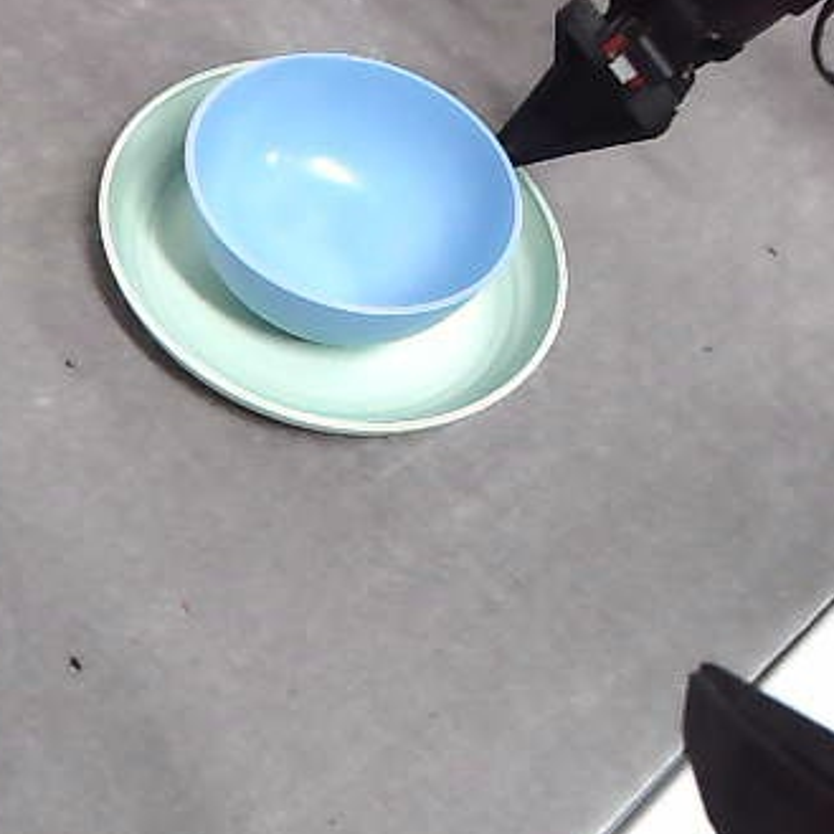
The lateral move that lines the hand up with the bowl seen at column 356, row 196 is 3.9 centimeters to the right.
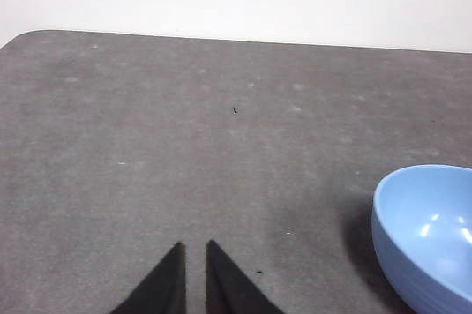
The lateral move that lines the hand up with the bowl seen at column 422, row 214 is 16.3 centimeters to the right.
